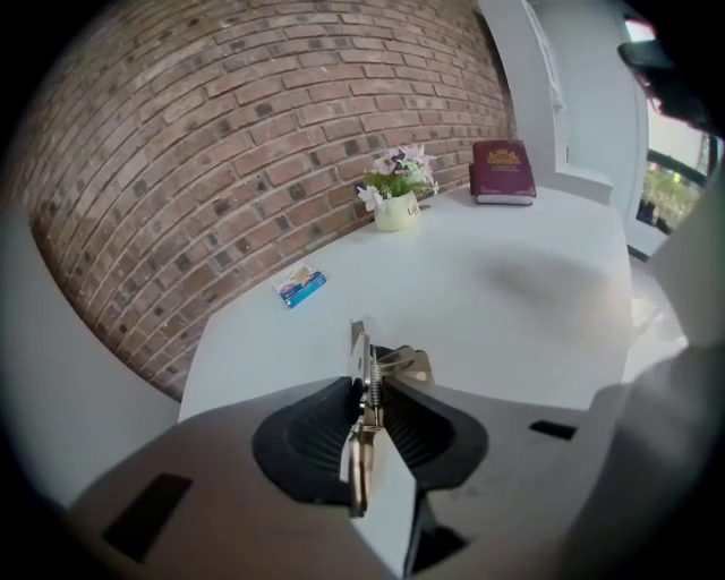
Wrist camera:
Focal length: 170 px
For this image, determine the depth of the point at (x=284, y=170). 35.6 cm
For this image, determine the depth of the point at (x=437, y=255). 28.9 cm
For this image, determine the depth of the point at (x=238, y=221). 35.7 cm
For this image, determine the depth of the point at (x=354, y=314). 24.6 cm
